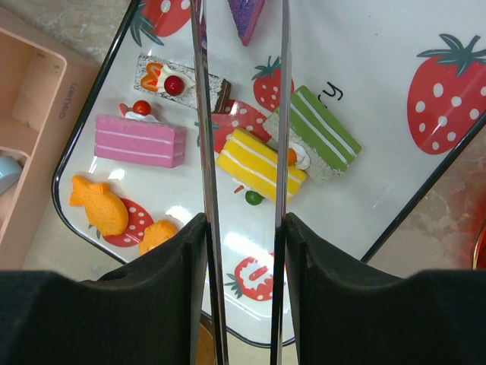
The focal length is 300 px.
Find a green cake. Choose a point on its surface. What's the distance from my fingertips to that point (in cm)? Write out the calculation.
Where the fingertips would meet: pixel (245, 218), depth ≈ 15.0 cm
Green cake: pixel (331, 148), depth ≈ 20.8 cm
Forward = object depth − fingertip depth = 20.8 − 15.0 = 5.8 cm
Right of the fingertips ≈ 5.9 cm
Down from the fingertips ≈ -4.2 cm
Total distance = √(forward² + right² + down²) = √(5.8² + 5.9² + (-4.2)²) = 9.3 cm
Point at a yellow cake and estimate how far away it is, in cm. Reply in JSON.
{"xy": [247, 159], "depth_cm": 22.4}
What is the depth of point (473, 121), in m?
0.219
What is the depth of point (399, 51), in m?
0.219
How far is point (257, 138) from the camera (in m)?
0.237
